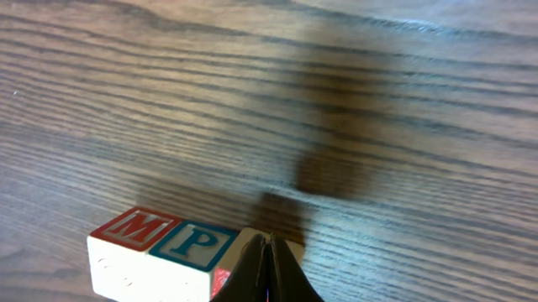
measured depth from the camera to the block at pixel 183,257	111 mm
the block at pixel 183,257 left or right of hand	left
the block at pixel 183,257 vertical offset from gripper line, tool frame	15 mm down
